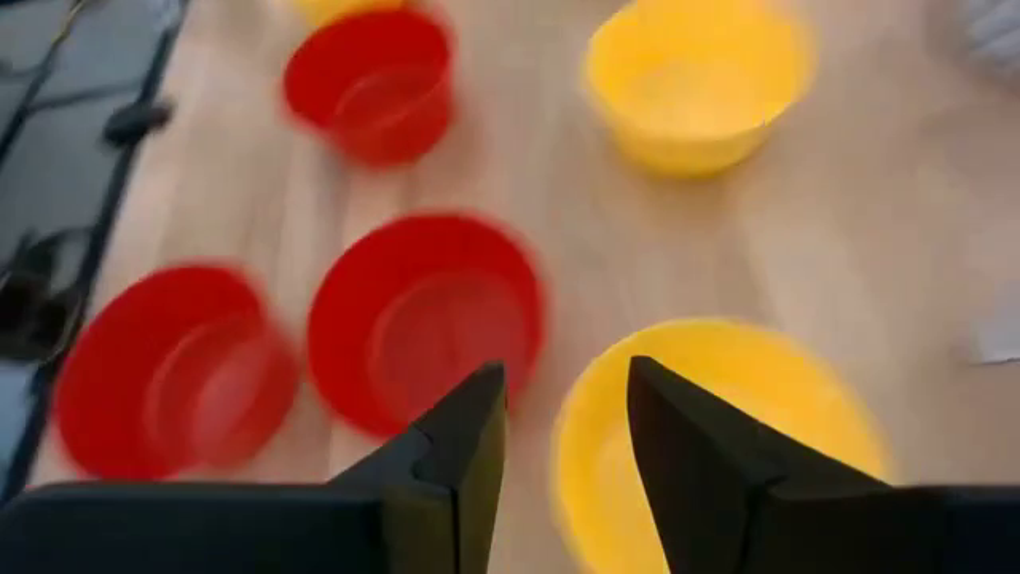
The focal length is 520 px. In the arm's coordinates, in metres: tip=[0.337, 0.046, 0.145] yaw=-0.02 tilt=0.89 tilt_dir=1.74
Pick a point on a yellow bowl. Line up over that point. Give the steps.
Yellow bowl: at (775, 393)
Where the gripper would land: (604, 481)
Gap right in the picture ≈ 0.074 m
Gap up in the picture ≈ 0.029 m
Picture right, in the arm's axes = (cos(yaw), sin(yaw)) = (cos(-0.02), sin(-0.02)) = (1.000, -0.020)
Picture up, in the arm's axes = (-sin(yaw), cos(yaw)) = (0.020, 1.000)
Move = gap right * picture right + gap up * picture up = 0.074 * (1.000, -0.020) + 0.029 * (0.020, 1.000) = (0.075, 0.028) m
Target = tip + move = (0.337, 0.046) + (0.075, 0.028) = (0.412, 0.074) m
Distance to move = sqrt(0.075^2 + 0.028^2) = 0.080 m
Already lined up (within 0.02 m)? 0.080 >= 0.02, so no
